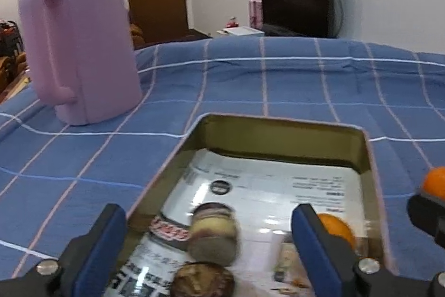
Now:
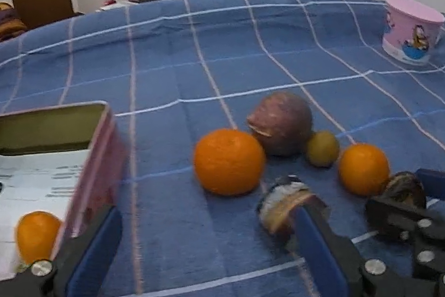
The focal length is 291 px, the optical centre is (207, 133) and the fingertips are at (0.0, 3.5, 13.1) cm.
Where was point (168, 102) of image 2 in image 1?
[375, 137]
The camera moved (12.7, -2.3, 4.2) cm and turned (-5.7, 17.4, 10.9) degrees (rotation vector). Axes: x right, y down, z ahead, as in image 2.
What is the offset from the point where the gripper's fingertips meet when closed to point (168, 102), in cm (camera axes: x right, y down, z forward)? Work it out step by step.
In image 1: (375, 137)
Lens distortion: too large to triangulate
Estimated depth ≈ 28.6 cm
Right of the camera = (x - centre x) * depth / focal length = (168 - 207) * 28.6 / 291 = -3.8 cm
Down from the camera = (y - centre y) * depth / focal length = (102 - 133) * 28.6 / 291 = -3.0 cm
Offset = (right, down, depth) - fingertips = (-3.8, -3.0, 28.6) - (0.0, 3.5, 13.1) = (-3.8, -6.5, 15.5) cm
Between the fingers? no
